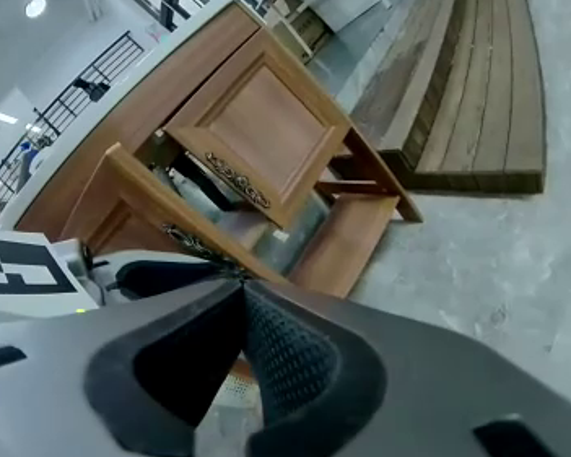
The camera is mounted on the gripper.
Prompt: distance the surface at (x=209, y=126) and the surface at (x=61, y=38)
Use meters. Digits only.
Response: 7.035

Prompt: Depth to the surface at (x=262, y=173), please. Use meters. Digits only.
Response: 0.428

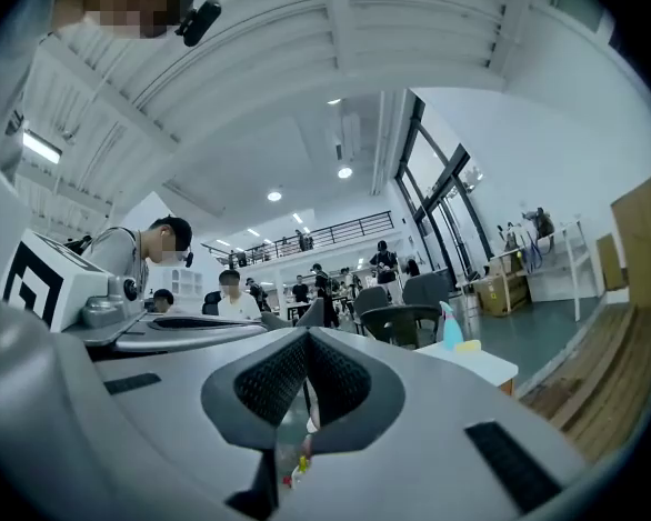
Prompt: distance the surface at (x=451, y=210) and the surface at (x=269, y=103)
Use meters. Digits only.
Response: 4.242

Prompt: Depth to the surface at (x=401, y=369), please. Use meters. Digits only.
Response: 0.062

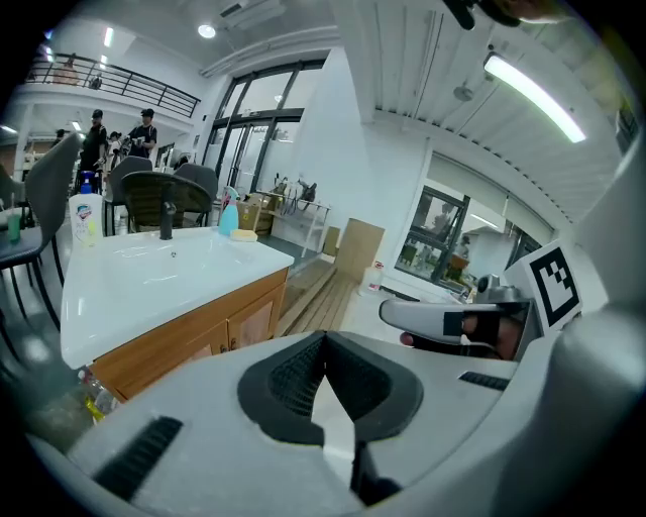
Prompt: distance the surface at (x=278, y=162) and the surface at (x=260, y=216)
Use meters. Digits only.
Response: 1.505

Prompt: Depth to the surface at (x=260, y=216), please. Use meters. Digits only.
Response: 2.434

